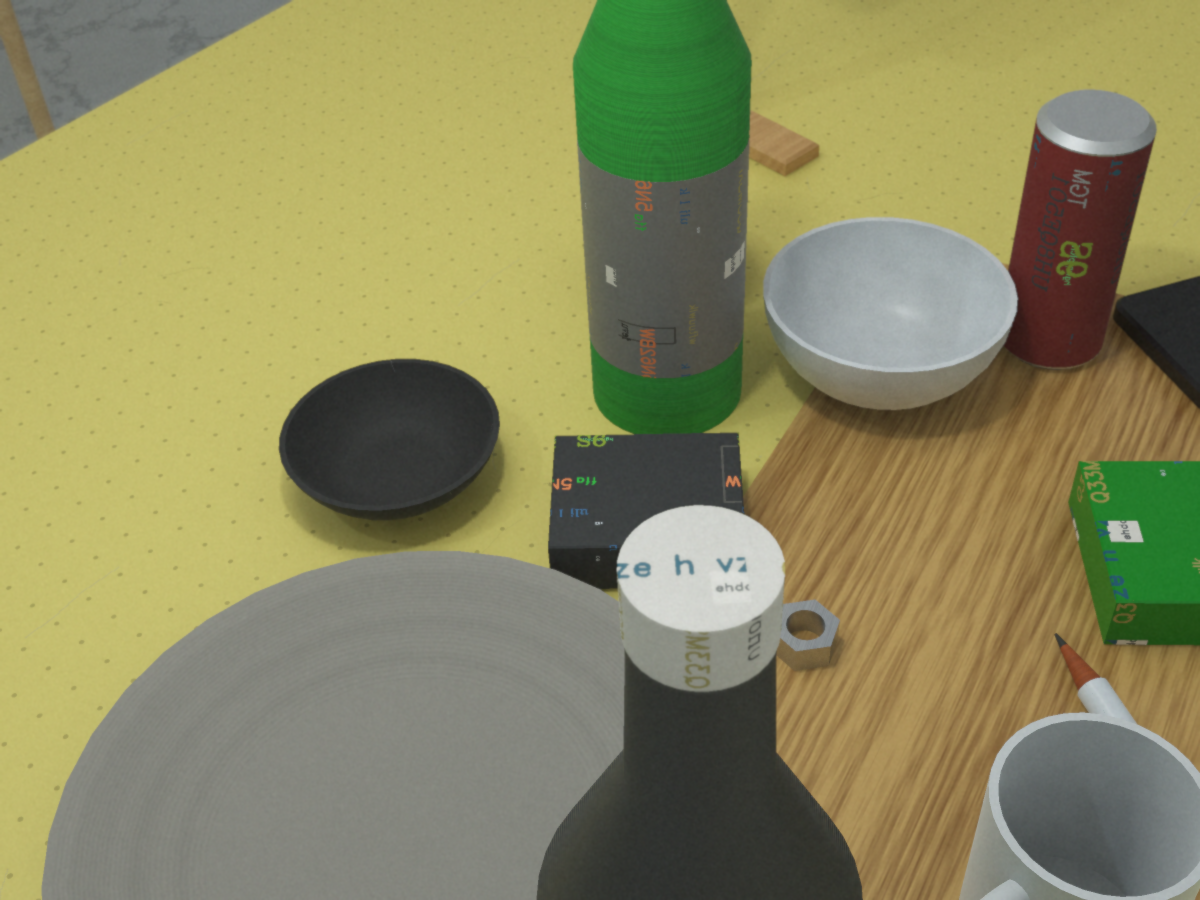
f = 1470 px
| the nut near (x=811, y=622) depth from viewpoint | 0.629 m |
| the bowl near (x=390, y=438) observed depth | 0.728 m |
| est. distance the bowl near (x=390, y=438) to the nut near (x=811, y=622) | 0.232 m |
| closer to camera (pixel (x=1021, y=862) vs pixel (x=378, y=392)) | pixel (x=1021, y=862) |
